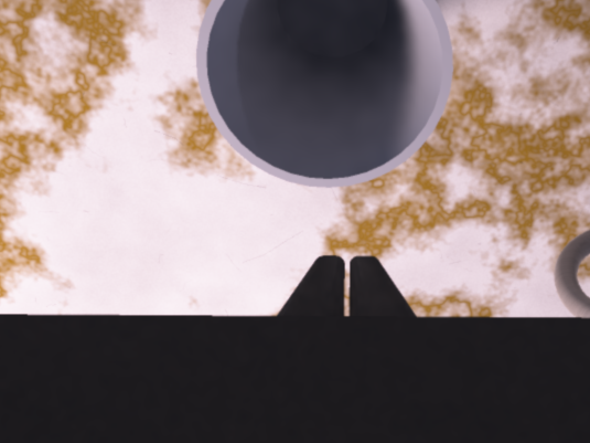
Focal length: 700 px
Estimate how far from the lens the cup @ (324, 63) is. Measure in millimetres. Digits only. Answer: 293
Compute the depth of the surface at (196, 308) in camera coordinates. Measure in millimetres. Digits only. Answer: 372
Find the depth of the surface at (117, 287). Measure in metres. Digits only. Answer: 0.368
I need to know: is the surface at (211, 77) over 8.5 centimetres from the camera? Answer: yes
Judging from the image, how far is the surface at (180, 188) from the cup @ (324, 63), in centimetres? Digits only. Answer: 9.5
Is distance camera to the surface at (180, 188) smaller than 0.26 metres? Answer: no
